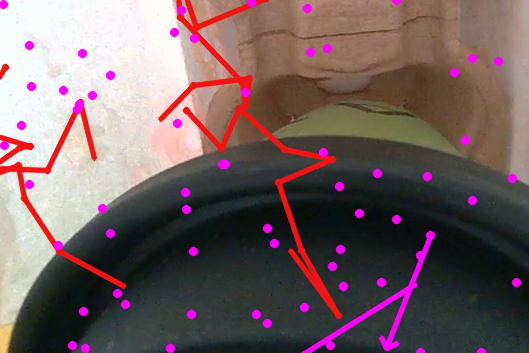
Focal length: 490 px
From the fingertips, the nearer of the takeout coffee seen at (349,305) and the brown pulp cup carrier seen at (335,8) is the takeout coffee.
